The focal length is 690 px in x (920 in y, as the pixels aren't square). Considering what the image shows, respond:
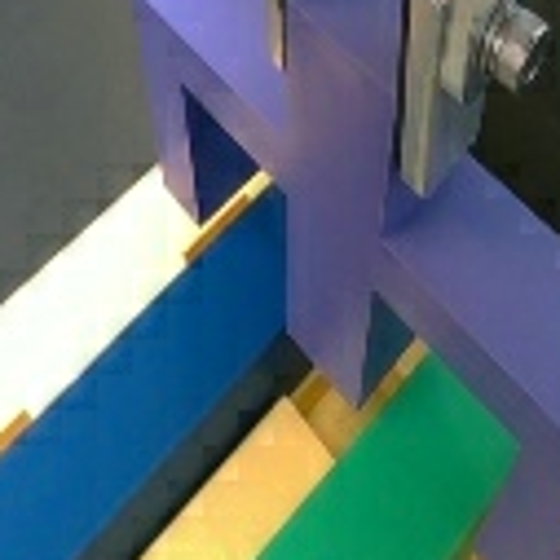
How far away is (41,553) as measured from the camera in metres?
0.203

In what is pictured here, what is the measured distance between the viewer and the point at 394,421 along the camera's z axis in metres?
0.206

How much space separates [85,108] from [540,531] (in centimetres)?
30.5

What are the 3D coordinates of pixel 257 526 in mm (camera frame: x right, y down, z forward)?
(-7, 59, 225)

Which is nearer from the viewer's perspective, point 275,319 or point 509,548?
point 509,548

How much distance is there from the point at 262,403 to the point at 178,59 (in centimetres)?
9.4

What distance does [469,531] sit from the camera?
193 mm

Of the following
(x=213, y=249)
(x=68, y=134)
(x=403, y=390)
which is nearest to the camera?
(x=403, y=390)

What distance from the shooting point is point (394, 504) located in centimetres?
19.6

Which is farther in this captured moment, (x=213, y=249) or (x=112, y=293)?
(x=112, y=293)

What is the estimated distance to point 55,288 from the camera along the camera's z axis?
0.895ft

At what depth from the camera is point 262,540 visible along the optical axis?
223mm

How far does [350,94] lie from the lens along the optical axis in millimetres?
139

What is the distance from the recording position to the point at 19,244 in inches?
13.88

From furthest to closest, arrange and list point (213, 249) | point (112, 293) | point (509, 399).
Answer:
point (112, 293) > point (213, 249) > point (509, 399)

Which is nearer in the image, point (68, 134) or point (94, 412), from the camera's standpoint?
point (94, 412)

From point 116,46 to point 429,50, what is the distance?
12.79 inches

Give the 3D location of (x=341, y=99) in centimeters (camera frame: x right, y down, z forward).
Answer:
(1.3, -2.8, 14.2)

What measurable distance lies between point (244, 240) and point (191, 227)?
0.046 m

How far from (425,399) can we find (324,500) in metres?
0.038

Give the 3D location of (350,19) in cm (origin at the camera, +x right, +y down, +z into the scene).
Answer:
(1.4, -4.0, 13.8)

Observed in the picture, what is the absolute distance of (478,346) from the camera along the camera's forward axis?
144 mm

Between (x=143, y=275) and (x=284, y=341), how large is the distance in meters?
0.070
